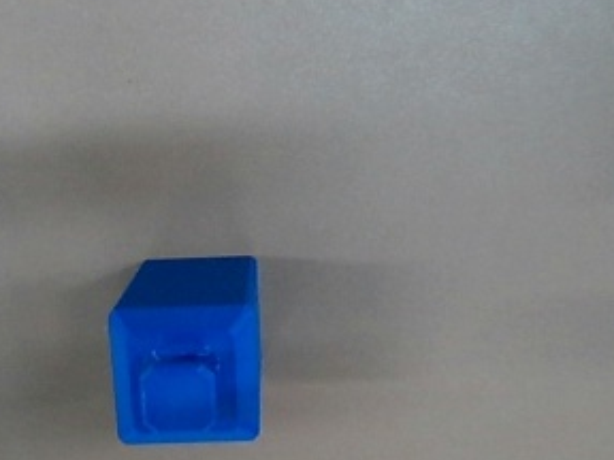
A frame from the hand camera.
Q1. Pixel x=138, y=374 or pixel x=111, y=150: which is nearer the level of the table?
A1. Pixel x=111, y=150 is lower.

